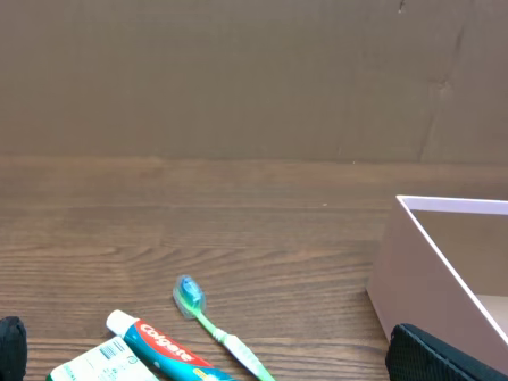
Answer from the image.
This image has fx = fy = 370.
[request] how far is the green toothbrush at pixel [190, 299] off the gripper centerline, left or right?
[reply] 0.6 inches to the left
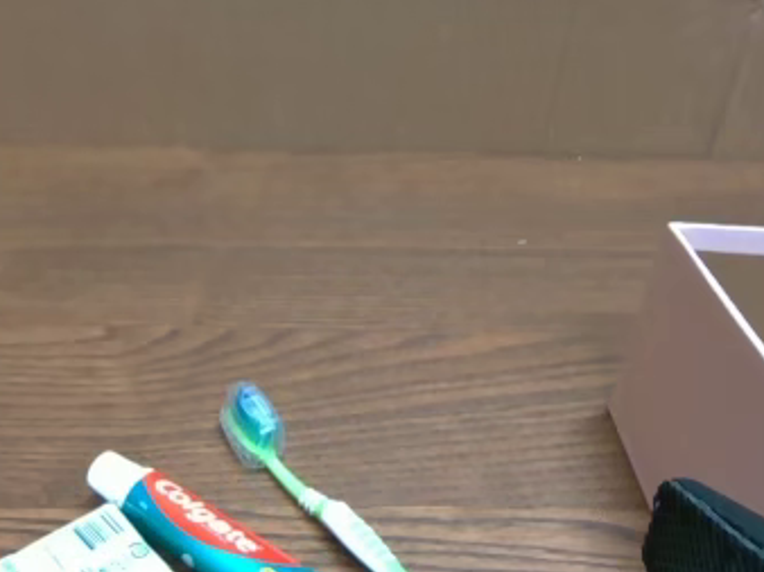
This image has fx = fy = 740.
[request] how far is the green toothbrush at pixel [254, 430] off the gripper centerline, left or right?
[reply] 0.6 inches to the left
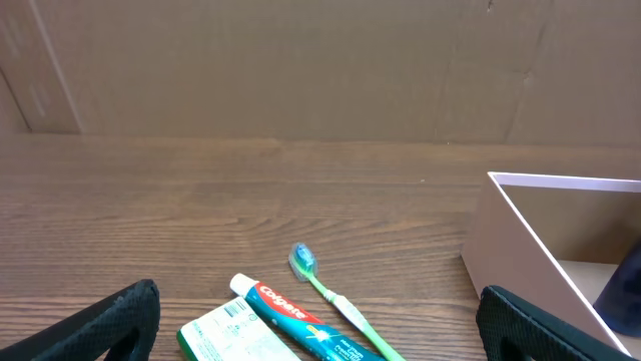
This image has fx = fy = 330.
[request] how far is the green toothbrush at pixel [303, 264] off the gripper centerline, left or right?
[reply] 0.6 inches to the left
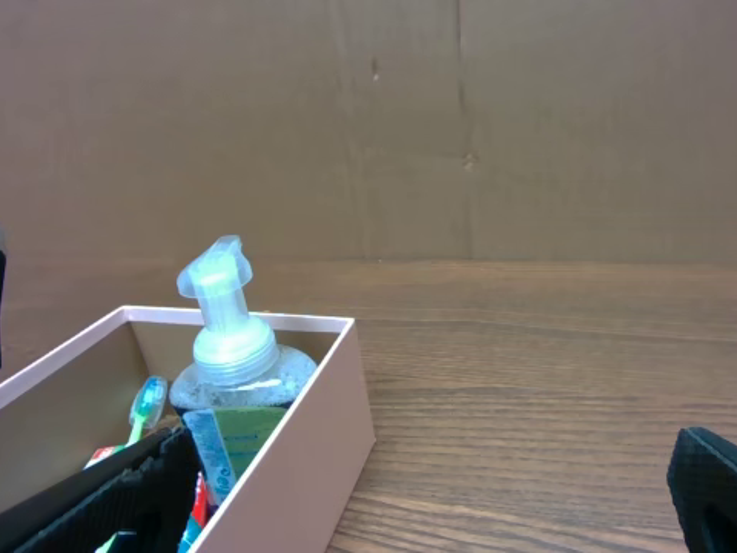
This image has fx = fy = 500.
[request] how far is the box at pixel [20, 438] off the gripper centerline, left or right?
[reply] 9.9 inches to the left
